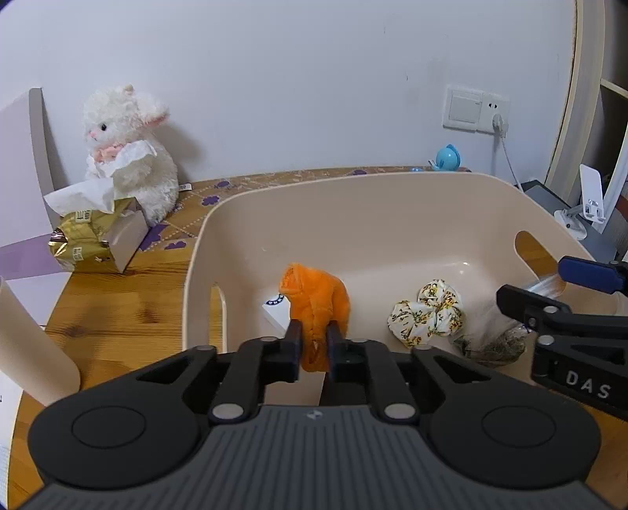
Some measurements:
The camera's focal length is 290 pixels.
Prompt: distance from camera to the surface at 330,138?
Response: 50.9 cm

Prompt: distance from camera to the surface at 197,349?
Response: 9.2 cm

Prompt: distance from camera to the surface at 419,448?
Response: 4.6 cm

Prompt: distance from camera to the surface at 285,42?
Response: 38.1 cm

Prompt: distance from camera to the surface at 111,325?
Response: 27.1 cm

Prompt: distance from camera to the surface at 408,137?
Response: 52.4 cm

